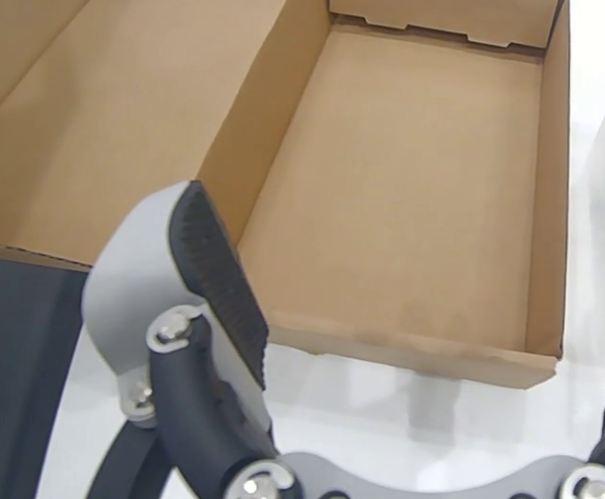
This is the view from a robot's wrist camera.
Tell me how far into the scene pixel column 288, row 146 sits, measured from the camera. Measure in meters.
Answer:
Looks like 0.360 m.
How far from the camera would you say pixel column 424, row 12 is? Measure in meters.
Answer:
0.364 m, roughly.
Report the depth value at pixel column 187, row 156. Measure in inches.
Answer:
It's about 11.6 in away.
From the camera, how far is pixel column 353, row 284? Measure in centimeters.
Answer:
Somewhere near 30.8 cm.
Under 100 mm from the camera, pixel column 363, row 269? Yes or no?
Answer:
No.
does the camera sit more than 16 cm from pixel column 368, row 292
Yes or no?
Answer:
Yes.
